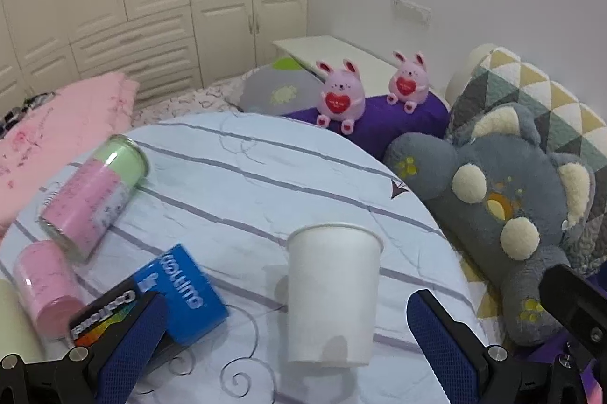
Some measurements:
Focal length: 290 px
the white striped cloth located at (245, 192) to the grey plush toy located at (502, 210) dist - 55.4 cm
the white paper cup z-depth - 16.3 cm
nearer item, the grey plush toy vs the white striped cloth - the white striped cloth
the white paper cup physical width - 5.8 cm
